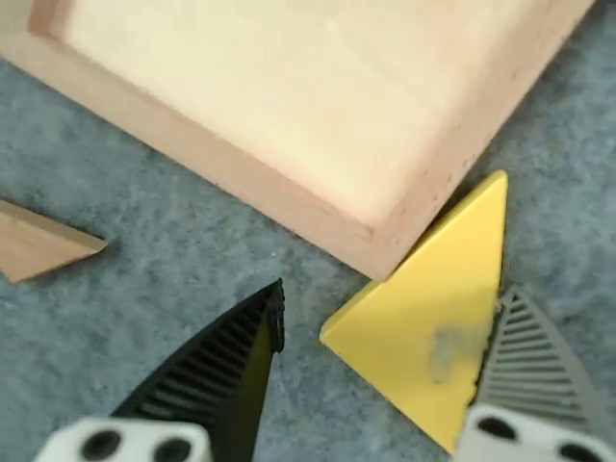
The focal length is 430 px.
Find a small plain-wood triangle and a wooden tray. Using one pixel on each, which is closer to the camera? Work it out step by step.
Small plain-wood triangle: at (37, 244), depth ≈ 13.3 cm
Wooden tray: at (341, 115), depth ≈ 11.1 cm
Comparison: 11.1 < 13.3
Answer: wooden tray
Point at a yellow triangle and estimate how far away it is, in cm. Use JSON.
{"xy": [414, 331], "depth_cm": 12.0}
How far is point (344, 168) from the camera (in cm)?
11.5
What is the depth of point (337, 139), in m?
0.113
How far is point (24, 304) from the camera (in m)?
0.156
